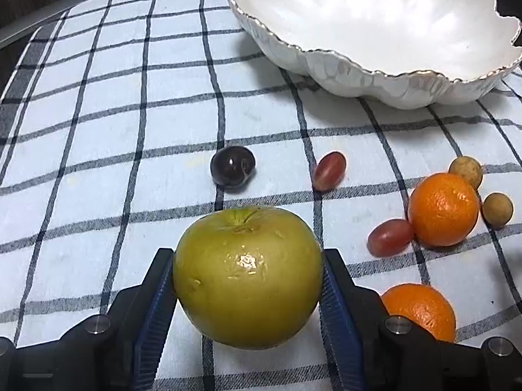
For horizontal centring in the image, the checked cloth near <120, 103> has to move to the right.
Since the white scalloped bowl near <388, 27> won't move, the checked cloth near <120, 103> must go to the right in the image to meet it.
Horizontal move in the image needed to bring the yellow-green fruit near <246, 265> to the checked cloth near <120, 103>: left.
